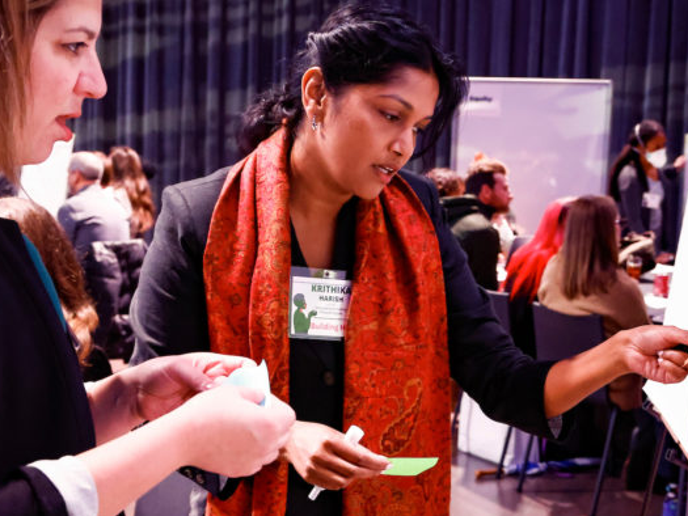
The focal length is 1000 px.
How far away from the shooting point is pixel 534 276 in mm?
4332

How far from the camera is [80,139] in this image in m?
9.87

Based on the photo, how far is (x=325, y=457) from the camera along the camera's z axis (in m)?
1.26

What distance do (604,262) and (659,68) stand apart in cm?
417

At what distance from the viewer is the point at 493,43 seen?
8243 millimetres

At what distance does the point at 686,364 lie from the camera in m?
1.26

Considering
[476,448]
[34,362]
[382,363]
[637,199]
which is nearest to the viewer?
[34,362]

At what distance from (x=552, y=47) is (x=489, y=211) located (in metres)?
2.96

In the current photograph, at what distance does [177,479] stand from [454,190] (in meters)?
3.53

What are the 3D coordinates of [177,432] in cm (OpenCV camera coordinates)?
(-14, 15, 86)

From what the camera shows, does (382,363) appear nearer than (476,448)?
Yes

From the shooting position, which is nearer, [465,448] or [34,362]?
[34,362]

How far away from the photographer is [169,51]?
31.1 ft

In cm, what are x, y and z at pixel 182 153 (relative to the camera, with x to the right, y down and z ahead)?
(-152, -98, 945)

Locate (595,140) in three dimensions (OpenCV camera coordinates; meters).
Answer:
(1.85, -0.86, 7.43)

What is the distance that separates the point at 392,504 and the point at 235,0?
8280 mm

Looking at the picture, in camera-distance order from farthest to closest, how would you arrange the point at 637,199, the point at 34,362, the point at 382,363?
1. the point at 637,199
2. the point at 382,363
3. the point at 34,362

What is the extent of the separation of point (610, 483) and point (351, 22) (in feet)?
11.5

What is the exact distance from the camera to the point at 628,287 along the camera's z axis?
3960mm

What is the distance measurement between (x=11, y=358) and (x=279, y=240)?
77cm

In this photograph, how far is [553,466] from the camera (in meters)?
4.66

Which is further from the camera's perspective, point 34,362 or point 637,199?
point 637,199

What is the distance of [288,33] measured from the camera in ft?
29.6
